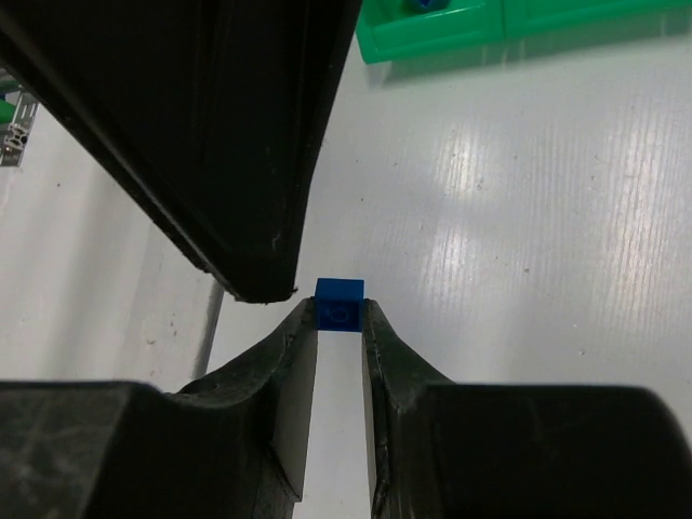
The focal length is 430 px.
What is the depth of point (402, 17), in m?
0.396
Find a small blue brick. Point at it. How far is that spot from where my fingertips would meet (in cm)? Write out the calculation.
Where the fingertips would meet: at (339, 310), depth ≈ 14.9 cm
Small blue brick: at (340, 297), depth ≈ 13.8 cm
Forward = object depth - fingertip depth = 13.8 - 14.9 = -1.1 cm
Right of the fingertips ≈ 0.1 cm
Down from the fingertips ≈ -0.5 cm
Straight-line distance = √(forward² + right² + down²) = √((-1.1)² + 0.1² + (-0.5)²) = 1.2 cm
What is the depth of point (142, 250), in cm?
51.4
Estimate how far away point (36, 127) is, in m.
0.706
